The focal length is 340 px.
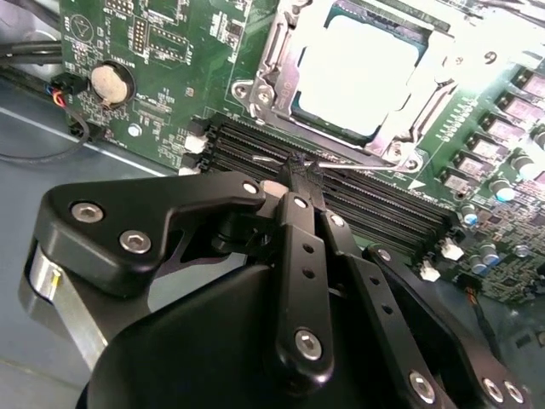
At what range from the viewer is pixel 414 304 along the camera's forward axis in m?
0.101

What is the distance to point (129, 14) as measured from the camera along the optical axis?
0.516ft

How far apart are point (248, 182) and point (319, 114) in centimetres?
6.3

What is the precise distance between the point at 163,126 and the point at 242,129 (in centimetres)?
4.7

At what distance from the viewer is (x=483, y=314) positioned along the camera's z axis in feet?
0.628

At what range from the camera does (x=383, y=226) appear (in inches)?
7.72

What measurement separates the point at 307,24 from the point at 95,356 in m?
0.136

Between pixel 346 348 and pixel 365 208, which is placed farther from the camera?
pixel 365 208

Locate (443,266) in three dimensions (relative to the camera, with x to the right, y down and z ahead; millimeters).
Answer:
(95, 35, 185)

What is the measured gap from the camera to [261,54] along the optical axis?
0.510 ft

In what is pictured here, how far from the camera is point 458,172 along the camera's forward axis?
16.6 centimetres

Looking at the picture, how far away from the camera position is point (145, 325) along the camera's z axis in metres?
0.060

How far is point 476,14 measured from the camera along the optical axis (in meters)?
0.128

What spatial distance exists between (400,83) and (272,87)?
57 millimetres

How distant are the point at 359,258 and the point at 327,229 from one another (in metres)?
0.018

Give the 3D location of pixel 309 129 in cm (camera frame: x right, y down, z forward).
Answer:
(1.9, -3.6, 16.7)

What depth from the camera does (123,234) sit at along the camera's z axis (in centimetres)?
7.2

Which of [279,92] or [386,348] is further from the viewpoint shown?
[279,92]

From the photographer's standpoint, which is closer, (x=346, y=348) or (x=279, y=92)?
(x=346, y=348)

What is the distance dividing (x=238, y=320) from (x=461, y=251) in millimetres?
151

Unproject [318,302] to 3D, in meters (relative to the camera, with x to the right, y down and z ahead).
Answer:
(0.010, 0.022, 0.074)

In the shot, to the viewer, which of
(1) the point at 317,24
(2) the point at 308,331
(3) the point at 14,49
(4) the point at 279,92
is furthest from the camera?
(3) the point at 14,49

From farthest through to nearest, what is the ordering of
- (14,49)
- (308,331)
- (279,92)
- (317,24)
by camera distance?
1. (14,49)
2. (279,92)
3. (317,24)
4. (308,331)
